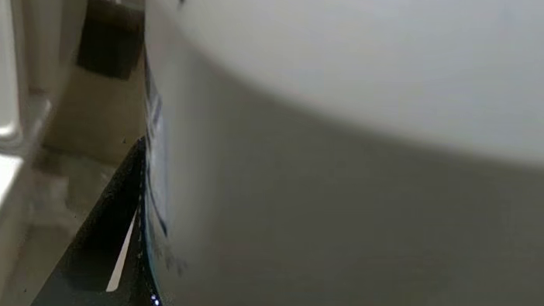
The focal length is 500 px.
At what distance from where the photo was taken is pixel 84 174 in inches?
42.02

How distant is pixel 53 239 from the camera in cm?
94.0

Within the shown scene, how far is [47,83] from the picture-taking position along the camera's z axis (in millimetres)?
530

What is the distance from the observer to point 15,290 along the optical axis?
0.847m

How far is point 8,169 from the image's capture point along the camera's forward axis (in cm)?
50.4

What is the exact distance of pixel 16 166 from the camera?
1.682 ft
